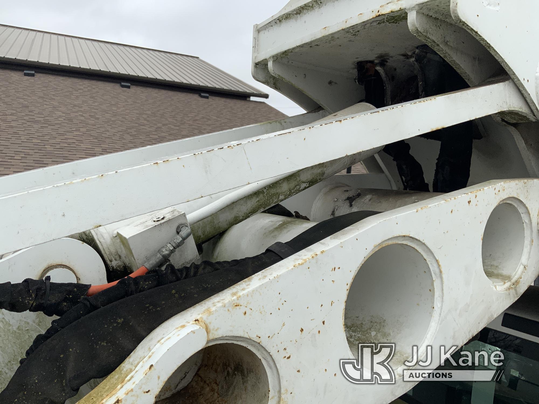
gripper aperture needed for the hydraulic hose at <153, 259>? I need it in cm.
3.0 cm
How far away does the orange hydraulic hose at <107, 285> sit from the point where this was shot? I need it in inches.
56.8 in
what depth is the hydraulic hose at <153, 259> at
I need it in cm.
154.0 cm
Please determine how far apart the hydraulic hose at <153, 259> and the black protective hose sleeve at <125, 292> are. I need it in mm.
170 mm
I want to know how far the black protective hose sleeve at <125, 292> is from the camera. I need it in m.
1.385 m
